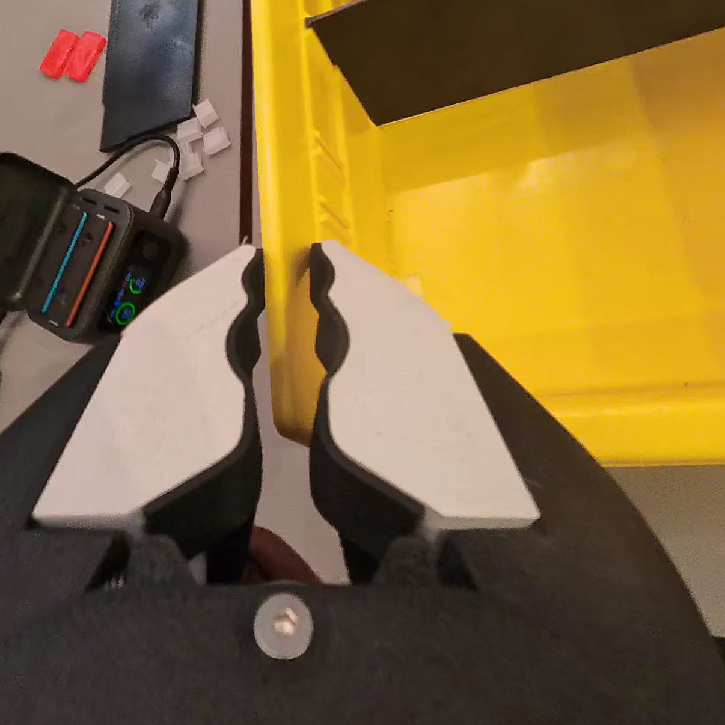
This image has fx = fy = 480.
Prompt: What's the z-distance of the spot at (434, 186) from the camera? Roughly is fine.
Response: It's about 8 inches away.

Prompt: How far is the spot at (92, 721) from where the picture was taken? Roughly is fine.
Response: Around 2 inches.

Prompt: Give me the range from the camera to the spot at (674, 346). Roughly is fine.
Response: I'd say 7 inches.

Prompt: How far does the camera sit from the spot at (216, 244)? Roughly is fine.
Response: It's about 10 inches away.

Prompt: Does the spot at (388, 448) lie beyond 4 inches of the camera?
Response: No.

